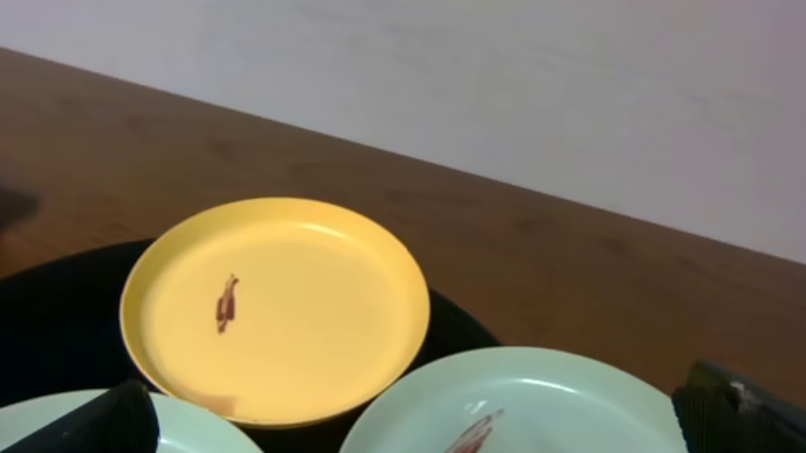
Would moving the gripper 36 cm in its pointing direction leave it still before the yellow plate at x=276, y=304?

No

In this wrist-cam shot, is the yellow plate on the left or the right side of the fingers?

It's left for the yellow plate.

